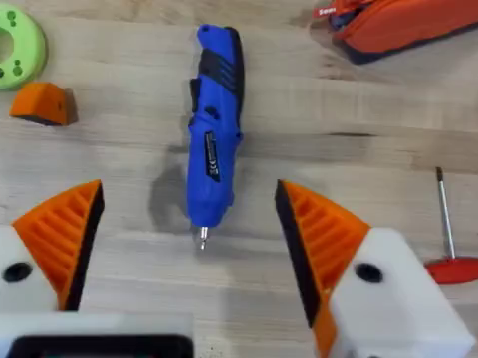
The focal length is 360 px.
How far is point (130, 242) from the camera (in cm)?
40.2
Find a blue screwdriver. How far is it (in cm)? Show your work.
Location: (218, 83)
Endpoints: (213, 226), (219, 27)
Size in the image = √((219 − 213)² + (226 − 27)²) = 199 px
Actual size ≈ 19.7 cm
Distance from the camera = focal length × actual size / size in the image = 360 × 19.7 / 199 = 35.6 cm
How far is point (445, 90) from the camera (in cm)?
39.1
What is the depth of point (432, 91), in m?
0.39
